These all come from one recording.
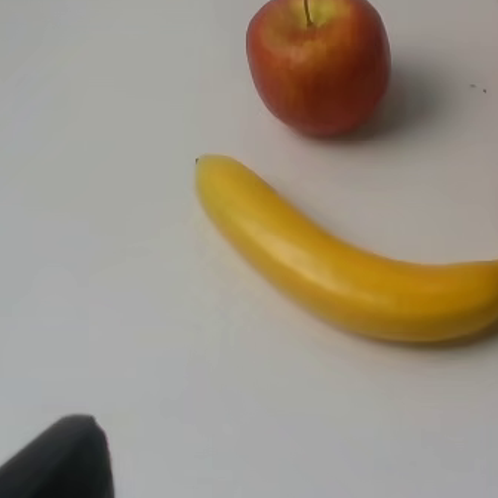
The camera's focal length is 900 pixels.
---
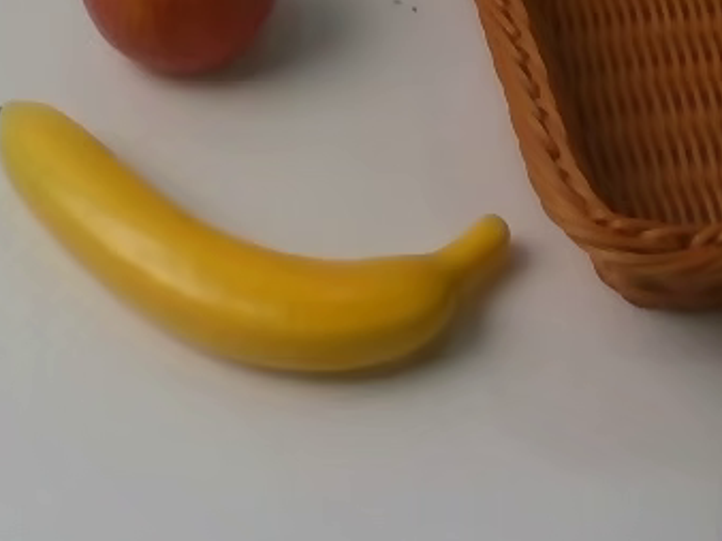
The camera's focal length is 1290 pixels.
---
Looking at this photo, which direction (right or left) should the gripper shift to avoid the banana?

right

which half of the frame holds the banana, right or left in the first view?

right

